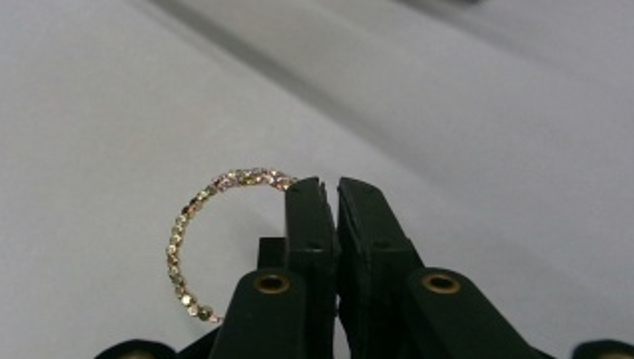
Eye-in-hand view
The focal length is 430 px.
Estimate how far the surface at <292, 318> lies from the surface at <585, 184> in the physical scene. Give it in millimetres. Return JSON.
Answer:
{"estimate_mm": 129}
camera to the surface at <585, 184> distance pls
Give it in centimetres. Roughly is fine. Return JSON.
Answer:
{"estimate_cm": 15}
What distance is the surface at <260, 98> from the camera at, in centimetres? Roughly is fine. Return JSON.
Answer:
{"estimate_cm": 18}
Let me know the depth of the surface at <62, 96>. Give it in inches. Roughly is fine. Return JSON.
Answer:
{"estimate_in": 8}
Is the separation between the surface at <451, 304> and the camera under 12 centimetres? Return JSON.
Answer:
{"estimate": true}
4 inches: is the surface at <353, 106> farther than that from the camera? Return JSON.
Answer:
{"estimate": true}
